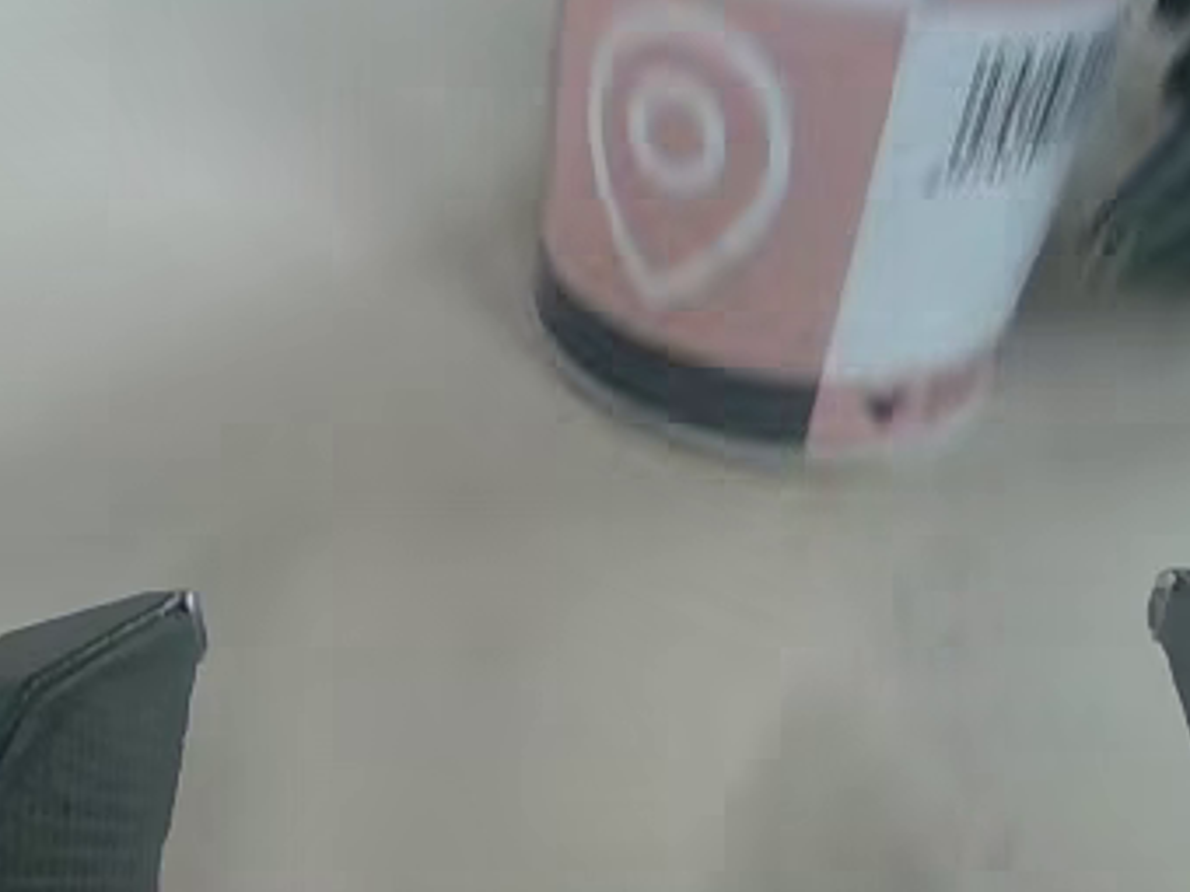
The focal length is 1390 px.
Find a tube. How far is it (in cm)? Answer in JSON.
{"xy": [820, 103], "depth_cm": 14.0}
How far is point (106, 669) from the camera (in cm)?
8.3
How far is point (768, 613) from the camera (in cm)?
15.8
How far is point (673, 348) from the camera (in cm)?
16.6
